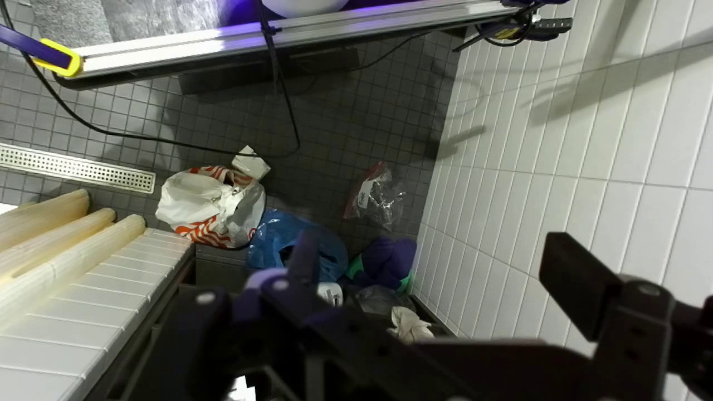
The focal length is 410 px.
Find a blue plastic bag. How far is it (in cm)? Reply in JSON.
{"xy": [281, 227], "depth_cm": 130.5}
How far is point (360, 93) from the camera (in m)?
1.473
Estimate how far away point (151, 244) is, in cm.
121.5
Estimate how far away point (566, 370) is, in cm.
8.7
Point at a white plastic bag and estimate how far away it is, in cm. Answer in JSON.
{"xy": [194, 191], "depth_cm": 122.3}
